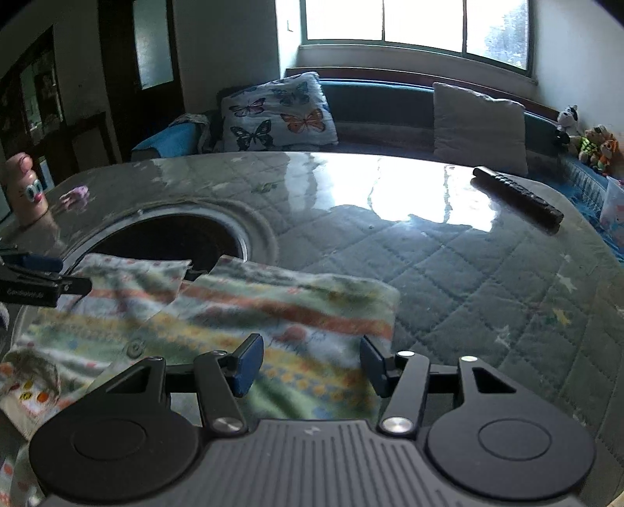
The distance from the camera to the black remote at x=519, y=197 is thirty-three centimetres.
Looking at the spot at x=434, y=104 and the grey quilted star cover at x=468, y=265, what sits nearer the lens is the grey quilted star cover at x=468, y=265.
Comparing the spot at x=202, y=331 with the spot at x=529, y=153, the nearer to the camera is the spot at x=202, y=331.
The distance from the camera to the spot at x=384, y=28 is one hundred seventy-two centimetres.
